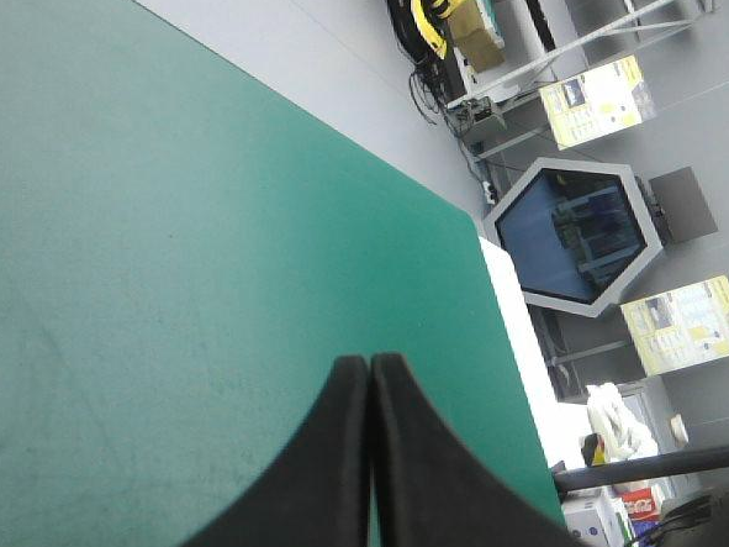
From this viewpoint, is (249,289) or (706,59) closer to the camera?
(249,289)

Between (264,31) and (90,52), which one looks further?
(264,31)

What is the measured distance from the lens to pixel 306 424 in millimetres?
91

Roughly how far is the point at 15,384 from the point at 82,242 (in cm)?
8.6

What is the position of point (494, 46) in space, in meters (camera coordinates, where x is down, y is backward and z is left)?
(-1.819, -4.810, -1.036)

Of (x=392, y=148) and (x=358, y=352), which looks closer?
(x=358, y=352)

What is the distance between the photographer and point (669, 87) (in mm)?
4508

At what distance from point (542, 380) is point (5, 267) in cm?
179.3

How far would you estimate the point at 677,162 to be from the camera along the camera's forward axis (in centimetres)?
441.1

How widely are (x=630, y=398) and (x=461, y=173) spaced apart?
2.299 metres

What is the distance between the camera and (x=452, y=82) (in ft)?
15.857

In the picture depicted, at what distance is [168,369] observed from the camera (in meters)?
0.355

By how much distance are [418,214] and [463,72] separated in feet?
14.224

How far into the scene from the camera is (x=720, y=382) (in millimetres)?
4198

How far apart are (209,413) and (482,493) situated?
32.1 centimetres

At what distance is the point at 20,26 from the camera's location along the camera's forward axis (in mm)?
340

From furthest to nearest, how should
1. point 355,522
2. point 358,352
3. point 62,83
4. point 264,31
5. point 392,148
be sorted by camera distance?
1. point 392,148
2. point 264,31
3. point 358,352
4. point 62,83
5. point 355,522

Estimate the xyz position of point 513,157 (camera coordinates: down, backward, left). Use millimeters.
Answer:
(-949, -4945, -1218)

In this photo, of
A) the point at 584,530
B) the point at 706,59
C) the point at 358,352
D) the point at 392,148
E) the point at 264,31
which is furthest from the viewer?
the point at 706,59

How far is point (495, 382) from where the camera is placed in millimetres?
852

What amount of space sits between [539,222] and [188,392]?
14.328 feet

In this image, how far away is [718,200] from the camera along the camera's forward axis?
4262 mm

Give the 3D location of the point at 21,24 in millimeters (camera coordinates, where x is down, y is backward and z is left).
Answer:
(-141, -341, 194)
